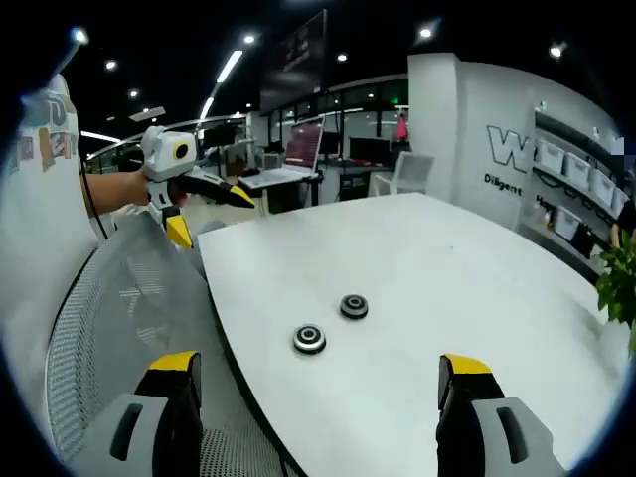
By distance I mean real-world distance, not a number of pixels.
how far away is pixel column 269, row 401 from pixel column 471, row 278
473 millimeters
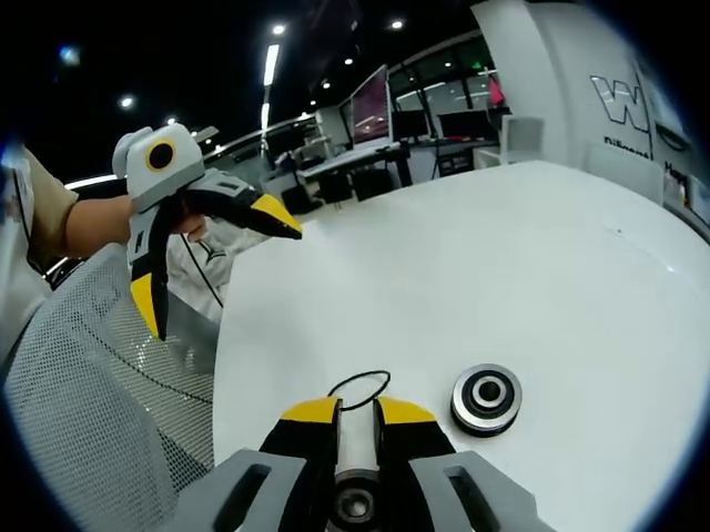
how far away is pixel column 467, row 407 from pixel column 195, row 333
286 millimeters
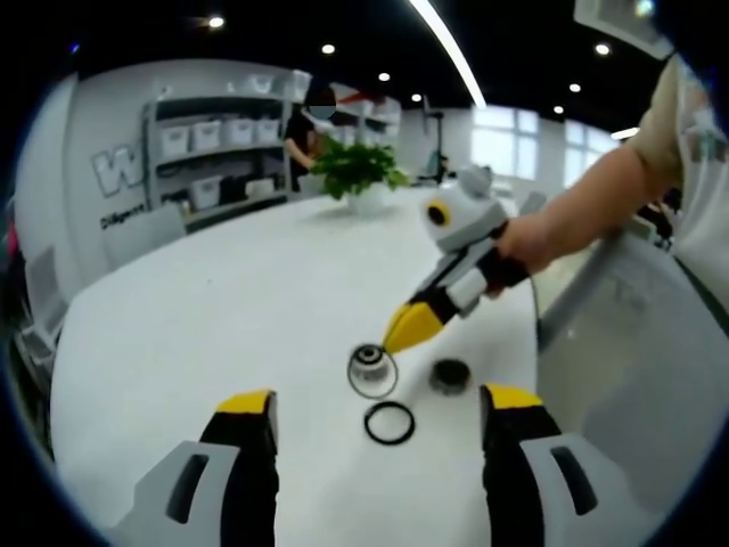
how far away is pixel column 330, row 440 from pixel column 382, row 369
91 millimeters
